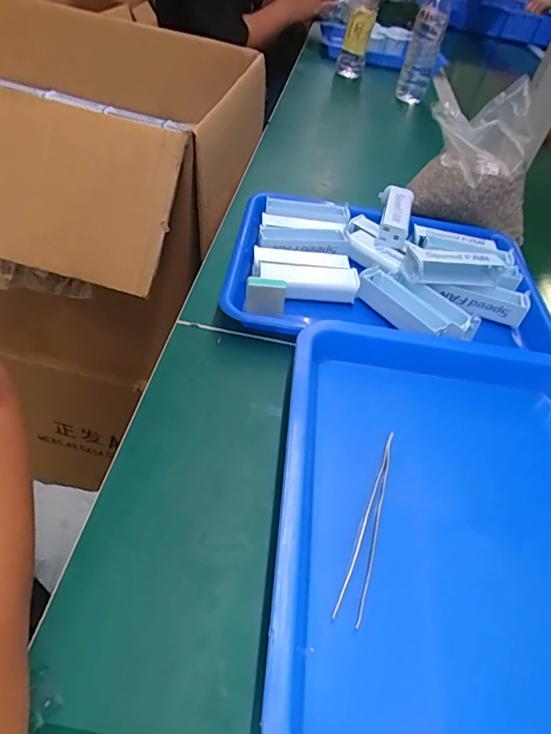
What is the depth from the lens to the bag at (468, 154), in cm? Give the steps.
Edge pixels: (519, 78), (519, 245)
Real size parallel to the image plane ≈ 22.2 cm
Apparent size = 245 - 78 = 167 px
Focal length ≈ 470 px
Depth = focal length × real size / apparent size = 470 × 22.2 / 167 = 62.5 cm
